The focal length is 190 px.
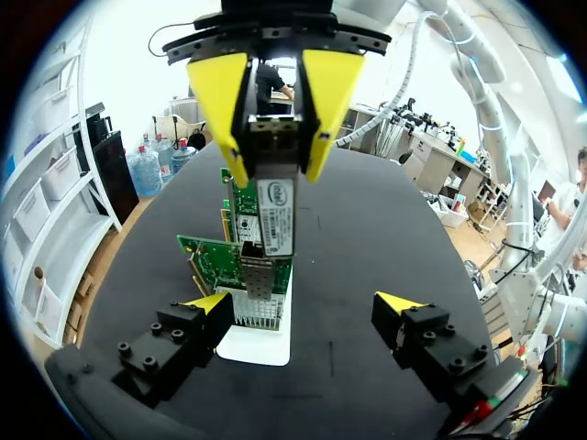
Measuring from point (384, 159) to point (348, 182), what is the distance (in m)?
0.306

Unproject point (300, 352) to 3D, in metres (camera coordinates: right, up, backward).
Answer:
(-0.002, -0.143, -0.181)

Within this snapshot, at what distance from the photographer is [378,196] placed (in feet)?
1.458

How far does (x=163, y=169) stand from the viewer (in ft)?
4.808

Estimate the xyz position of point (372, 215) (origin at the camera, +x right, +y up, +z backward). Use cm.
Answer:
(14.6, 1.7, -38.4)

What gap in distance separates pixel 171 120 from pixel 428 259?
2163 millimetres

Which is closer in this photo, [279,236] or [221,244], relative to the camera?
[279,236]

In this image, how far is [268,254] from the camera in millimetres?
78

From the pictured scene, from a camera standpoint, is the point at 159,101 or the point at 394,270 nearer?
the point at 394,270

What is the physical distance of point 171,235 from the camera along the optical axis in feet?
0.870

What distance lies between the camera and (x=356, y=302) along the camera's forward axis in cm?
23.8

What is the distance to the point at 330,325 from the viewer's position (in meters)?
0.210

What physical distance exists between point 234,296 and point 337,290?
0.528ft

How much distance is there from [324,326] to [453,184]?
239.6 centimetres

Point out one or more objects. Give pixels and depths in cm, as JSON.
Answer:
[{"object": "module", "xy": [276, 204], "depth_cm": 6.1}]

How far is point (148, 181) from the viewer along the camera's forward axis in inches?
50.81

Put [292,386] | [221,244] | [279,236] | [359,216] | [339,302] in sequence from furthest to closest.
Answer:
[359,216]
[339,302]
[292,386]
[221,244]
[279,236]

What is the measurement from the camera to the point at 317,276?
26.1 centimetres
